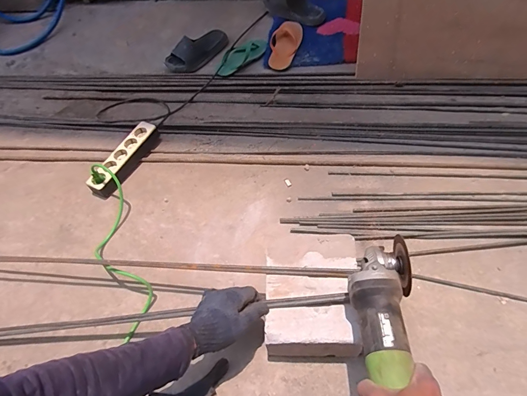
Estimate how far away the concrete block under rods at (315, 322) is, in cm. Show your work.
Opposite edges: (312, 235), (312, 357)
Actual size ≈ 22.3 cm
Size in the image = 357 - 235 = 122 px
Focal length ≈ 330 px
Distance = focal length * actual size / size in the image = 330 * 22.3 / 122 = 60.3 cm
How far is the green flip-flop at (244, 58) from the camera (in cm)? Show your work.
Opposite edges: (217, 72), (267, 42)
Actual size ≈ 20.8 cm
Size in the image = sqrt((267 - 217)^2 + (72 - 42)^2) = 58 px
Distance = focal length * actual size / size in the image = 330 * 20.8 / 58 = 118.3 cm
